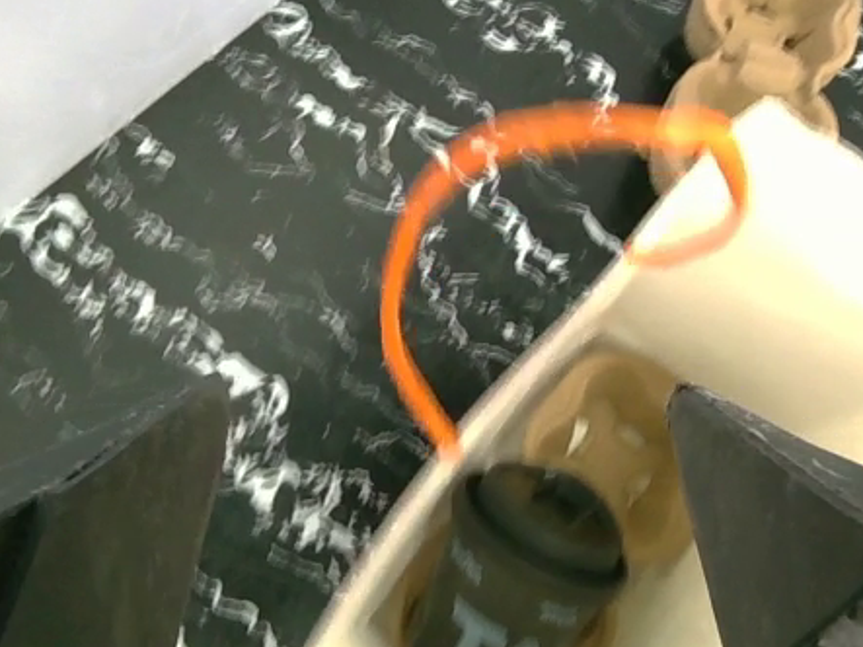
Determine whether the black cup at (530, 564) must be displaced right or left in the image frame to align with the gripper.
[a] right
[b] left
[b]
If I jog the gripper right, will it be heading away from the round black coffee lid at (540, 509)?
[a] Yes
[b] No
[b]
